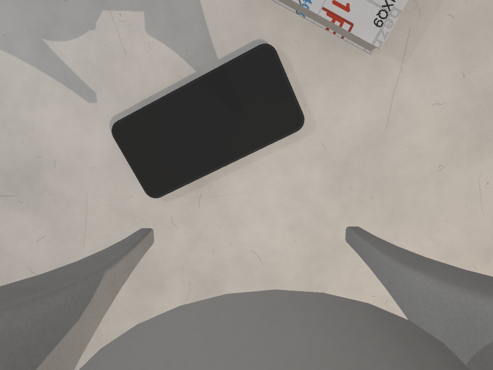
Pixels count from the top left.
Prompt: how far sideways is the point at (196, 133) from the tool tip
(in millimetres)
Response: 39 mm to the left, more or less.

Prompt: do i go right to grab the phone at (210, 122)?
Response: no

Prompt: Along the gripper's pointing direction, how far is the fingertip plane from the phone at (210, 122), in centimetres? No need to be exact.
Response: Roughly 9 cm.

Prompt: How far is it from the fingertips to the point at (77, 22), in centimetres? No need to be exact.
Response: 21 cm.

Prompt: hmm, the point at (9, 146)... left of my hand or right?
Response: Pretty sure it's left.

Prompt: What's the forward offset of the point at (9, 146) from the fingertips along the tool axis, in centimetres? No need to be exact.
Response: Roughly 11 cm.

